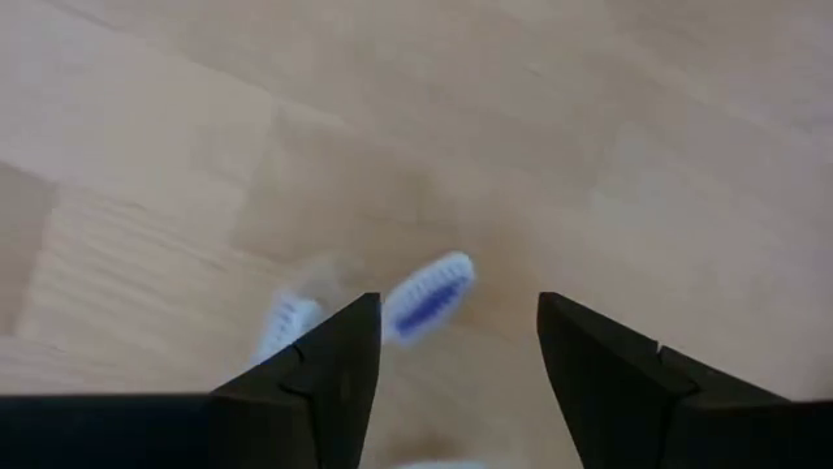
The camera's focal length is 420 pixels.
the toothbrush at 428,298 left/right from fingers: 0.7 cm left
